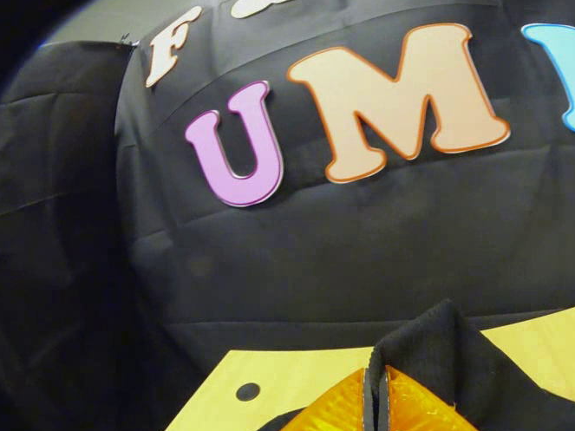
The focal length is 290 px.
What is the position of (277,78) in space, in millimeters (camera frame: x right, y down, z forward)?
(-44, -337, 558)

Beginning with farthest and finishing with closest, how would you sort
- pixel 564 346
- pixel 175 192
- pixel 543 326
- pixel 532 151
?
pixel 175 192 → pixel 532 151 → pixel 543 326 → pixel 564 346

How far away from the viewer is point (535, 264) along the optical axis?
1.218 ft

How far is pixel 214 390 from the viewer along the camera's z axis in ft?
1.45

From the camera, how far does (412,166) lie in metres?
0.47

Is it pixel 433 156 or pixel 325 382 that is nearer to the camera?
pixel 325 382

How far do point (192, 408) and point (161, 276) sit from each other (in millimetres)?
525

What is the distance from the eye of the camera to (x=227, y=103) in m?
0.62

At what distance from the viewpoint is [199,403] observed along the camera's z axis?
16.03 inches

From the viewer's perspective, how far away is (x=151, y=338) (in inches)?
33.63

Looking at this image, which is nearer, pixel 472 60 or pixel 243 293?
pixel 472 60

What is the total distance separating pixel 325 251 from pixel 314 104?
0.34 metres

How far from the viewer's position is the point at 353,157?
51.7 cm

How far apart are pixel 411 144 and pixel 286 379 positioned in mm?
518

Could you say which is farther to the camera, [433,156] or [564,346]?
[433,156]

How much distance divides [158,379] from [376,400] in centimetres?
104.2

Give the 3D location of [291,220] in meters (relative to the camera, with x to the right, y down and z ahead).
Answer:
(0.009, 0.011, 0.606)

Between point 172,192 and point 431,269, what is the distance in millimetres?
682

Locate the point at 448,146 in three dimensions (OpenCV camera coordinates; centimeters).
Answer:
(26.7, -14.9, 43.1)

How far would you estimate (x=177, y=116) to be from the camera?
0.70m

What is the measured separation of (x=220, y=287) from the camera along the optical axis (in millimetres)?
736

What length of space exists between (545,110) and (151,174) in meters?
0.96

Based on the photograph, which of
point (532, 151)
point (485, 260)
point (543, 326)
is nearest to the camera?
point (543, 326)
